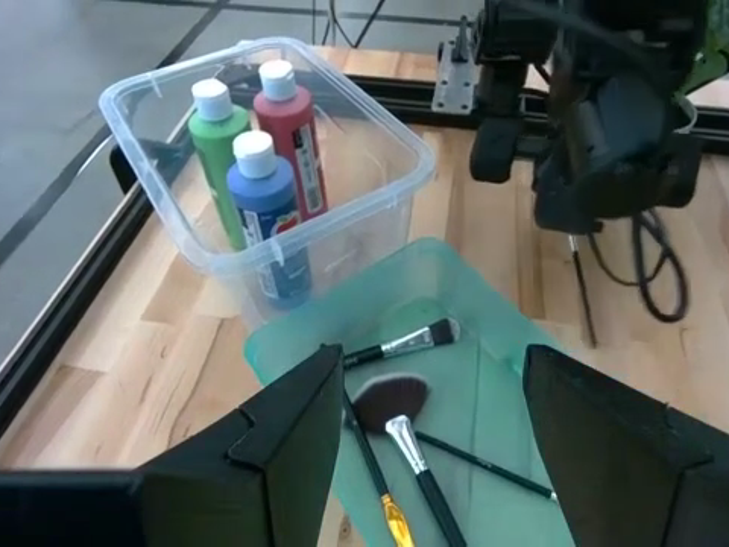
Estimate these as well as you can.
Question: hey, in this photo is the blue-purple paint bottle at pixel <260, 180> on the left or right side of the thin brush at pixel <395, 518>? Return JSON.
Answer: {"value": "left"}

Question: Given the blue-purple paint bottle at pixel <260, 180>, is the thin brush at pixel <395, 518> down or up from it in the picture? Return JSON.
Answer: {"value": "down"}

